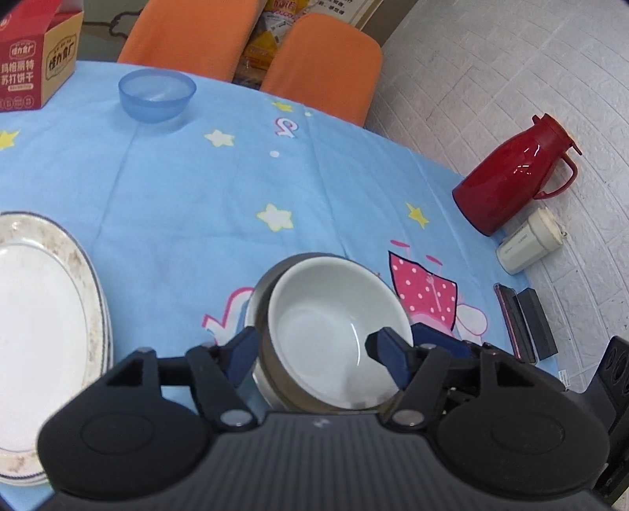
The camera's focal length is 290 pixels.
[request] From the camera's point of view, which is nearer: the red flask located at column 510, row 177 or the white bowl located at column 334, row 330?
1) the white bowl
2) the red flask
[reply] 1
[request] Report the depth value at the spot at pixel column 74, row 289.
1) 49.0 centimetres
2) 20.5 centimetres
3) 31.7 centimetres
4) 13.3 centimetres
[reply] 4
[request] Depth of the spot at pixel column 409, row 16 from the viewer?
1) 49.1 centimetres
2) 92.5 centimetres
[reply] 2
